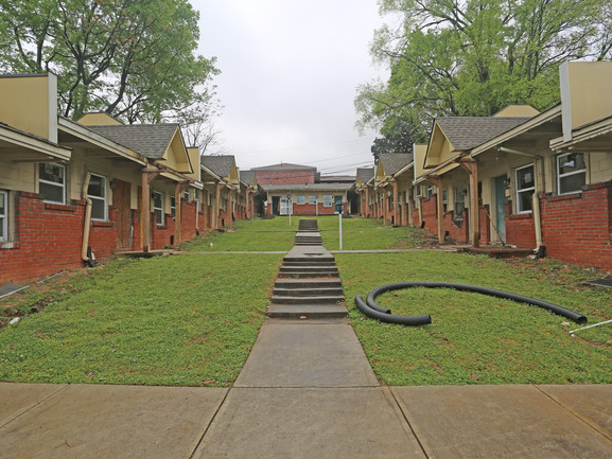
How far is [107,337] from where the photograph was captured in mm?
4612

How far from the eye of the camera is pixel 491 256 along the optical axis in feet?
31.4

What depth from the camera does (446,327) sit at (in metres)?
4.67

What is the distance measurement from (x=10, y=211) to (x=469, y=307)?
9312 mm

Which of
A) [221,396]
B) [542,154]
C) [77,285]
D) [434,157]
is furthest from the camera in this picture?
[434,157]

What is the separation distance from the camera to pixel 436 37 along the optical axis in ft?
73.8

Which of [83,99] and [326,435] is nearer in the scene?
[326,435]

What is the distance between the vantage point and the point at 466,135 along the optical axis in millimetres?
11884

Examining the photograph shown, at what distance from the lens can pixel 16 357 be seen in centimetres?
406

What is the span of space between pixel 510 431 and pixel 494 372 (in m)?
1.08

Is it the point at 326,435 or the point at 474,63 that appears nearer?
the point at 326,435

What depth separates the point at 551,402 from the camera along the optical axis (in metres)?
2.91

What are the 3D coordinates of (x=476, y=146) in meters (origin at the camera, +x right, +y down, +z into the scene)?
(5.43, -2.63, 10.39)

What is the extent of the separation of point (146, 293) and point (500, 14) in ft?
80.5

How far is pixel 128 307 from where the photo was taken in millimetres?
5806

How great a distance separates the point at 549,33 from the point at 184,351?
25.3 m

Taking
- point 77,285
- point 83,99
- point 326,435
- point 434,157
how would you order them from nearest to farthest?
point 326,435 < point 77,285 < point 434,157 < point 83,99

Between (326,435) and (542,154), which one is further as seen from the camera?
(542,154)

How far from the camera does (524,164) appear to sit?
10.1 meters

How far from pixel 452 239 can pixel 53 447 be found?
50.6ft

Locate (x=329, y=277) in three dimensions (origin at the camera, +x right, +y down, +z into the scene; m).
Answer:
(0.56, 1.15, 7.88)

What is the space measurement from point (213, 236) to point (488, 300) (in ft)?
49.1

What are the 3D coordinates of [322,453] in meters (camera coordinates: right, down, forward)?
(0.12, 1.57, 2.29)
